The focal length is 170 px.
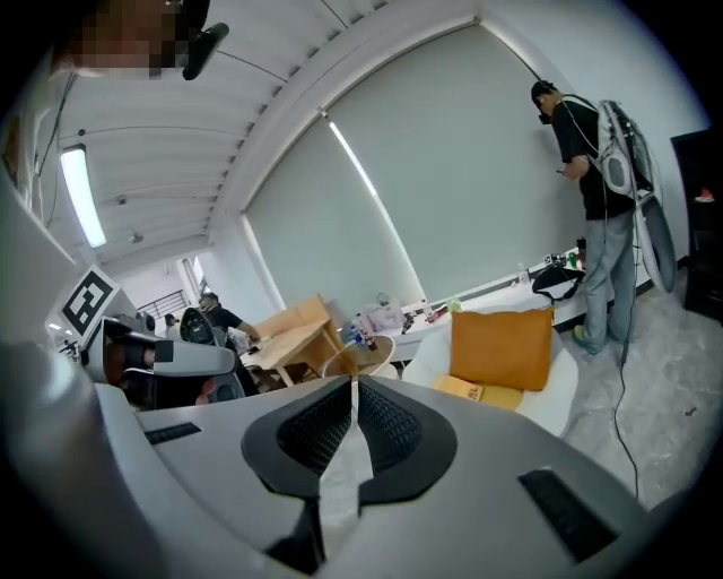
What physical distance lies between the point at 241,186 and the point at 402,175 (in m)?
1.805

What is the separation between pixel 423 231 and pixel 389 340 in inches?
34.69

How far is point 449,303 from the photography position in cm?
118.3

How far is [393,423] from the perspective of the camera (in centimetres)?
7.0

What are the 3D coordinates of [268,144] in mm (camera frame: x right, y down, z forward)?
(-943, -1472, 1271)

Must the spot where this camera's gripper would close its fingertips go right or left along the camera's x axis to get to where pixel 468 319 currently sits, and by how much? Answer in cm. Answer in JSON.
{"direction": "right", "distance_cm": 57.6}

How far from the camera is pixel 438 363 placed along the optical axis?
889mm

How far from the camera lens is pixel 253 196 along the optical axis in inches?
66.48

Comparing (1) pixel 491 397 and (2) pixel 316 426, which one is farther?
(1) pixel 491 397

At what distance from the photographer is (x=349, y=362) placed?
57.59 inches

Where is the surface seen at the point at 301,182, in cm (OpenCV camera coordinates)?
(-59.7, -105.5, 145.3)

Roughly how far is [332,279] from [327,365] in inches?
32.87

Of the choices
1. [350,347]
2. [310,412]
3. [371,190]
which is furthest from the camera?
[350,347]

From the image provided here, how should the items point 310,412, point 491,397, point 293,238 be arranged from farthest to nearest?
point 293,238
point 491,397
point 310,412

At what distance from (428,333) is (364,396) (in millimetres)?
1317

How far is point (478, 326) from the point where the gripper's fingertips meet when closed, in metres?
0.892

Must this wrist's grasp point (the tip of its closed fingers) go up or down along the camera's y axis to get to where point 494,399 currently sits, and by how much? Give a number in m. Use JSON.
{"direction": "down", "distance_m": 0.461}

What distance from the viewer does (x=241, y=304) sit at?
2.237 metres

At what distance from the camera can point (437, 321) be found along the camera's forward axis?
4.134 feet

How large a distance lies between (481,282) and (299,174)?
1898 mm

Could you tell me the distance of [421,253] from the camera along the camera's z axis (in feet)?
4.275

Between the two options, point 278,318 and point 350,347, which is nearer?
point 350,347

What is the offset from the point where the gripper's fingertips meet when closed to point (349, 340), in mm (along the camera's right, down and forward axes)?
(-120, 459, 1578)

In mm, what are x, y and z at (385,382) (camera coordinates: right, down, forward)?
(14, 55, 95)

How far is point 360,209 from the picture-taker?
137.7 cm

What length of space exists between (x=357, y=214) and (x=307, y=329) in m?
1.132

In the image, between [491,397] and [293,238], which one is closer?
[491,397]
